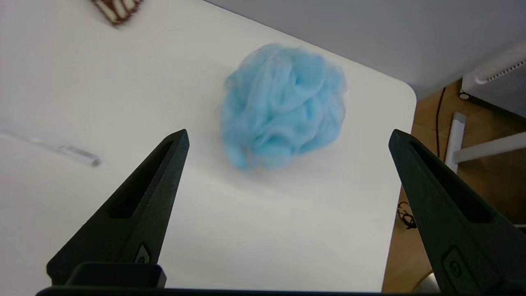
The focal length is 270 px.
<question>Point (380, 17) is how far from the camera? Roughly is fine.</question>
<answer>377 millimeters</answer>
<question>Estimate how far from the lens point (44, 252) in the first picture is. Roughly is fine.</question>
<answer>309 millimeters</answer>
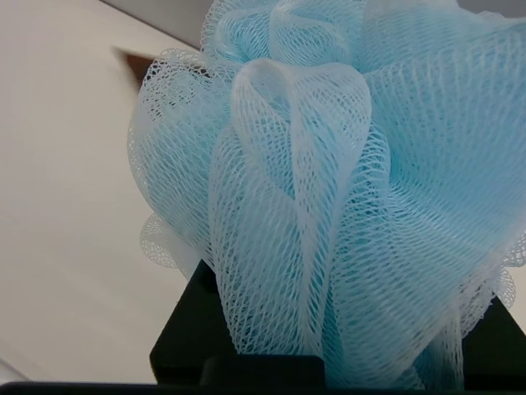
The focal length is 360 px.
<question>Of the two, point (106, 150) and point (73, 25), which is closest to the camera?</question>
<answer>point (106, 150)</answer>
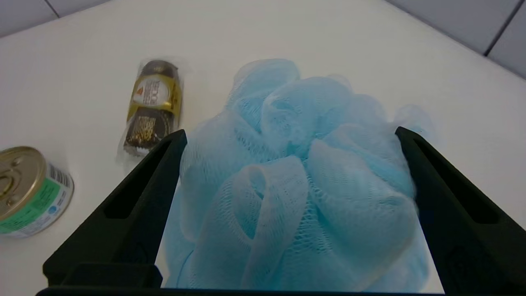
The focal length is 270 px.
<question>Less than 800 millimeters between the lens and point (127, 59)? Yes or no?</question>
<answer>yes</answer>
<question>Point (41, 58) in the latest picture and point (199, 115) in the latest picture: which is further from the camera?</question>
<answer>point (41, 58) in the latest picture</answer>
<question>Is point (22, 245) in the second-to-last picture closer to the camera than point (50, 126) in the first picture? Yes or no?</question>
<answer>yes</answer>
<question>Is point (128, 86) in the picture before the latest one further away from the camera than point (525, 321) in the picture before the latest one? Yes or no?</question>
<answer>yes</answer>
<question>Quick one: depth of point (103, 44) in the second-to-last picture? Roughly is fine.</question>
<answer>373 millimeters</answer>
